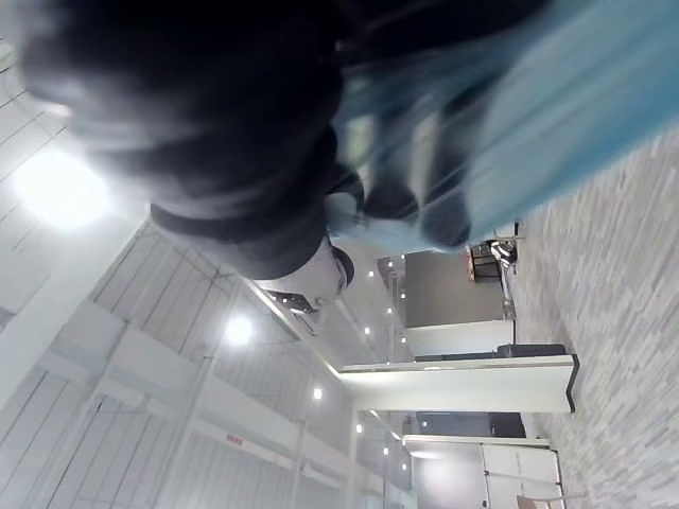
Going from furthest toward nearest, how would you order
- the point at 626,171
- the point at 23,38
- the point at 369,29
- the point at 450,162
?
1. the point at 626,171
2. the point at 450,162
3. the point at 369,29
4. the point at 23,38

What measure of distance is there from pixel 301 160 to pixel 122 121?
6.4cm

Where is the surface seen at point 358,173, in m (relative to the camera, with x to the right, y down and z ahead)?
(0.015, -0.052, 0.179)

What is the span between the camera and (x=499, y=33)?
11.9 centimetres

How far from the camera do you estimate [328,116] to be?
123 mm

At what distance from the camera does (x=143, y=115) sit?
7.0 centimetres

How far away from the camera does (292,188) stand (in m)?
0.13

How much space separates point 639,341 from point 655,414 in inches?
15.33

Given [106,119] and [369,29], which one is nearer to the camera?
[106,119]

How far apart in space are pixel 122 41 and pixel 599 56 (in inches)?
6.60

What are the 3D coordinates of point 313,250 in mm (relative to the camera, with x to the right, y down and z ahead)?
(-11, -10, 197)

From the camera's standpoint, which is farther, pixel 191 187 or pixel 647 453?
pixel 647 453

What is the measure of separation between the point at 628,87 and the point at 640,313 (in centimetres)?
227.2

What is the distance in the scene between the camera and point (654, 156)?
1422mm

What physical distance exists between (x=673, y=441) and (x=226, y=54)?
97.24 inches

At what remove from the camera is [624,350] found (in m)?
1.99

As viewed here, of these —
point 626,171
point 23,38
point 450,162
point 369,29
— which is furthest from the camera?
point 626,171

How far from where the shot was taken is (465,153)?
0.16 metres

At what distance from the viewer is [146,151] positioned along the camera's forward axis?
0.08 m

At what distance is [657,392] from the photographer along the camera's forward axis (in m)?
1.67

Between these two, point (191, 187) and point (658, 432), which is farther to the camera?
point (658, 432)

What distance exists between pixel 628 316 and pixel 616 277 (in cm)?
24.4

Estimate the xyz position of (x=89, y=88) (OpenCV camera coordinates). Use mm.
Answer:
(-51, -38, 68)
